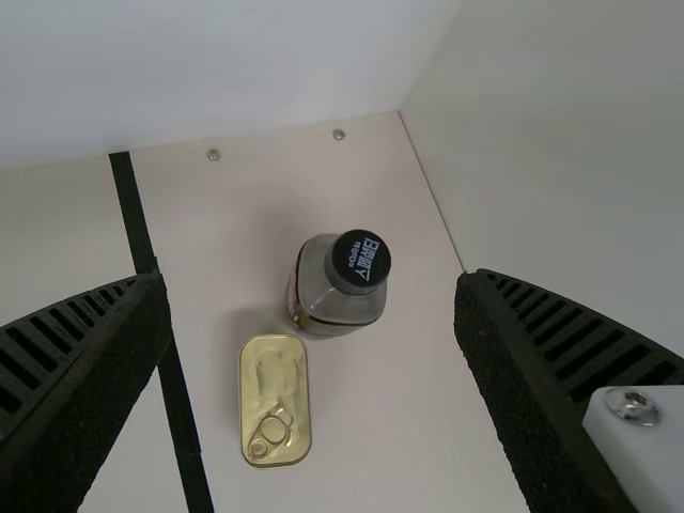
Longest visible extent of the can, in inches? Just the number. 3.9
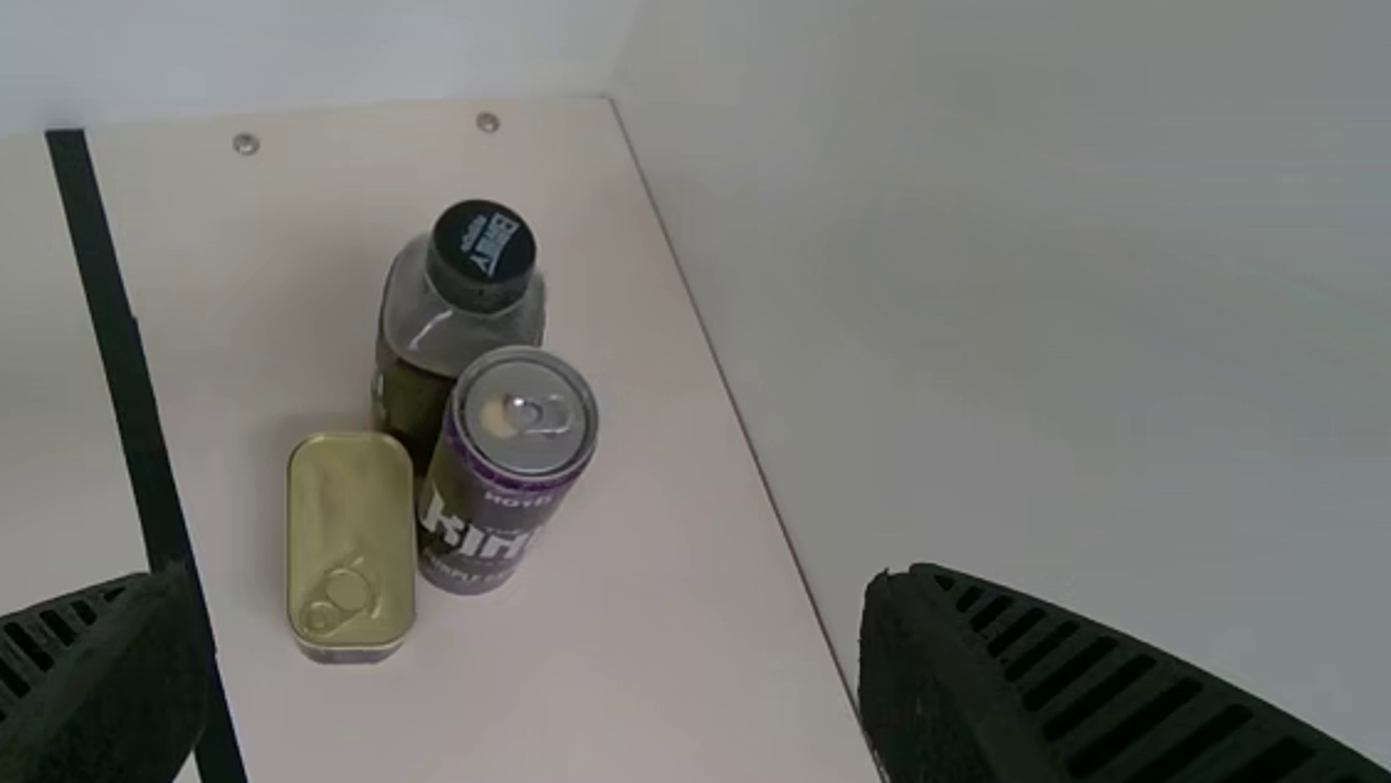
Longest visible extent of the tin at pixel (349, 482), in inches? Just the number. 4.1
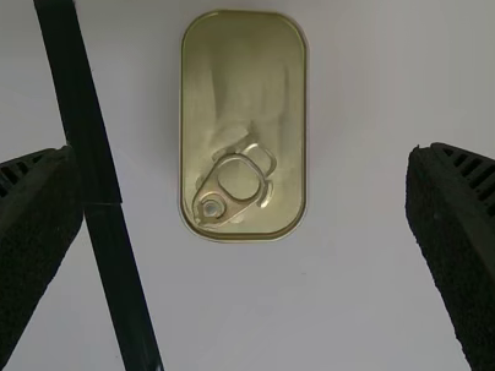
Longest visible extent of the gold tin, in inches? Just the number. 3.9
